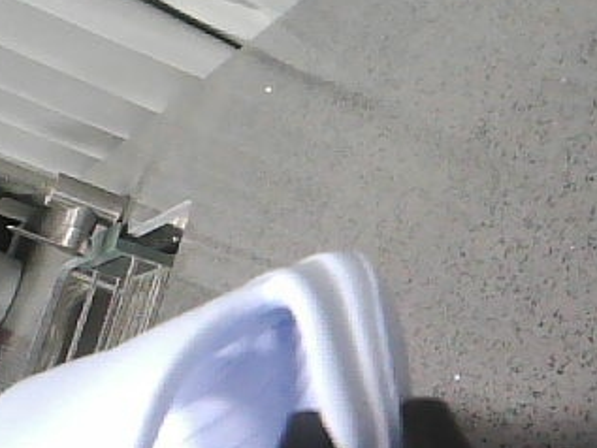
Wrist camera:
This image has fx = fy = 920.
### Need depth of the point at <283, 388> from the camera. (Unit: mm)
I'd say 161 mm.

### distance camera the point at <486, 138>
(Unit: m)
Approximately 0.483 m.

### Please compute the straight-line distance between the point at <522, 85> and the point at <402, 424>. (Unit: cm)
It comes to 38.9 cm.

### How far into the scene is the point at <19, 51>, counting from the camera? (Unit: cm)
117.3 cm from the camera.

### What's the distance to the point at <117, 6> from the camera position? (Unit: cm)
Close to 100.8 cm.

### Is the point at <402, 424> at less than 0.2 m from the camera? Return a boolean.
true

